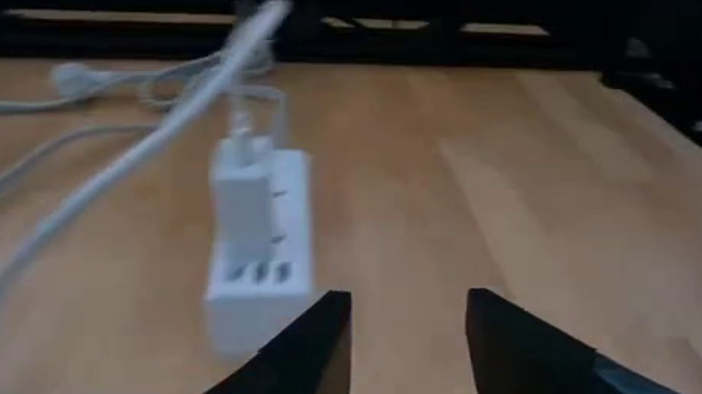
<question>How far into the scene is the strip at (254,256), counting from the camera (cm)? Just the number.</question>
<answer>24.3</answer>
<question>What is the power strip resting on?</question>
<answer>a wooden surface</answer>
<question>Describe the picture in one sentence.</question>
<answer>A white power strip with a white adapter plugged in sits on a wooden surface among white cables, with dark gripper jaws in the foreground.</answer>
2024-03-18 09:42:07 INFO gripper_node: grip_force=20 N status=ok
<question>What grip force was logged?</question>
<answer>20 N</answer>
<question>What's the 3D distance the spot at pixel (90,310) to the strip at (254,256) (cm)? Just the number.</question>
<answer>9.8</answer>
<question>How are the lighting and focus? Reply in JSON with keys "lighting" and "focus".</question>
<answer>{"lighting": "dim", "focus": "blurry"}</answer>
